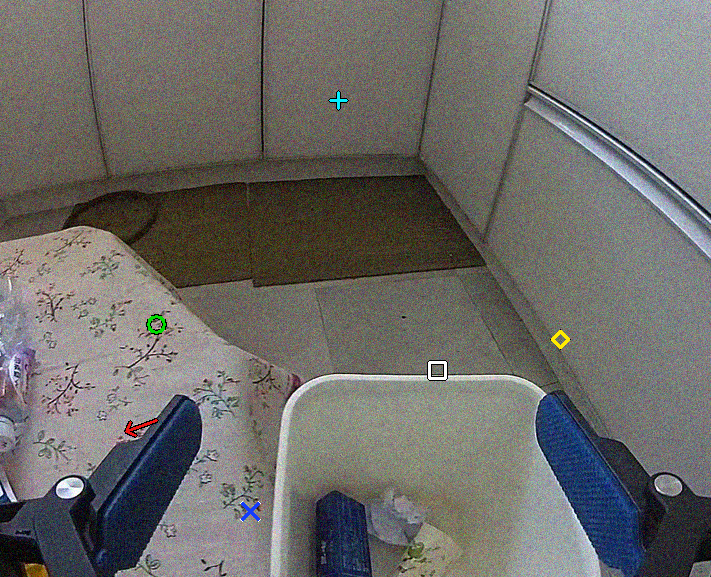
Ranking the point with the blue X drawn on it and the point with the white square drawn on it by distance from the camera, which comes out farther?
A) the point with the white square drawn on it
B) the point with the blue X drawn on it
A) the point with the white square drawn on it
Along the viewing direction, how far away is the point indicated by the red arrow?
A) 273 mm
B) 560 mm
A) 273 mm
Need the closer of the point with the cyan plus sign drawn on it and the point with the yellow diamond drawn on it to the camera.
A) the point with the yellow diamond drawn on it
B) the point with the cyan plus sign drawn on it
A) the point with the yellow diamond drawn on it
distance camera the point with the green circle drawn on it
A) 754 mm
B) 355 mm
B) 355 mm
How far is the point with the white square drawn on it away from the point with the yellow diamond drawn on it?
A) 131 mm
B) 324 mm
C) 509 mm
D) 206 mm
D) 206 mm
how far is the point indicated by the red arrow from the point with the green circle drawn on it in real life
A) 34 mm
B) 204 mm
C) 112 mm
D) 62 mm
C) 112 mm
